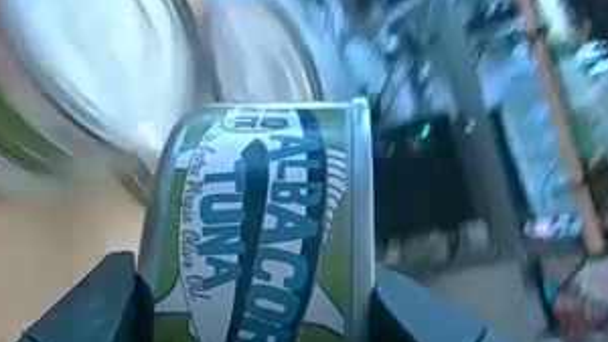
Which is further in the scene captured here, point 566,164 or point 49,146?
point 566,164

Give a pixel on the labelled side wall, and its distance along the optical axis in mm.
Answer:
(270, 268), 86 mm

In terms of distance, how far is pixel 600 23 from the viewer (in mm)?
3523

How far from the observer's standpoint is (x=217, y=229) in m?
0.088

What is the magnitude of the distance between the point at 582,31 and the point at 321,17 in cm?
120.5

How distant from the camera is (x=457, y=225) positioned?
2.881m

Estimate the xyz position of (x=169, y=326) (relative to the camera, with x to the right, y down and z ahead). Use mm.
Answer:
(-18, 20, 85)

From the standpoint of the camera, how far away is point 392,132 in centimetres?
295.0

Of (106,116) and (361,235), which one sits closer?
(361,235)

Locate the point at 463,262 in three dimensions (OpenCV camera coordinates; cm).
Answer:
(67.6, 40.1, 307.5)

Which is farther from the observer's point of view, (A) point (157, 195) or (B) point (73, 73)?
(B) point (73, 73)

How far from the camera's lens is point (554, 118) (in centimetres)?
286.8

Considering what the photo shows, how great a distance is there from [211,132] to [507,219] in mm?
2995

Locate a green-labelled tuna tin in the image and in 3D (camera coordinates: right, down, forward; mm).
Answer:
(262,306), at (-6, 17, 84)

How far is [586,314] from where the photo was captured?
15.727 feet

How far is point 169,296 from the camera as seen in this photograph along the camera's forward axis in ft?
0.282

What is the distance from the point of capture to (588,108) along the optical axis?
317.0 cm

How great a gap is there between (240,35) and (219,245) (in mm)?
190

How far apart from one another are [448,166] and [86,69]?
9.087ft
